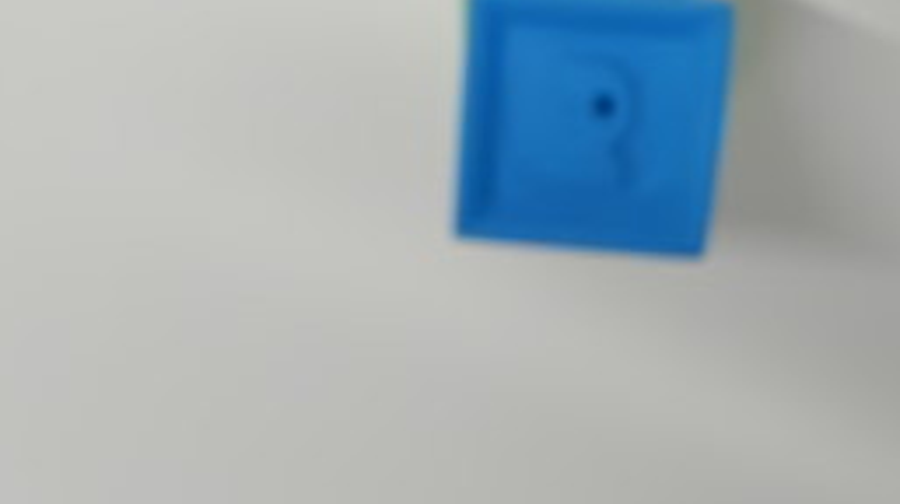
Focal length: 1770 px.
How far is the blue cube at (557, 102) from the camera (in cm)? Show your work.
True span: about 5.2 cm
Opposite edges: (468, 95), (723, 116)
Apparent span = sqrt((723 - 468)^2 + (116 - 95)^2) = 256 px
Distance from the camera = focal length * true span / apparent span = 1770 * 5.2 / 256 = 36.0 cm
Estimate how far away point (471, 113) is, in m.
0.356
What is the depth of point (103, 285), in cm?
47.6
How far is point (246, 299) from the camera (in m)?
0.477
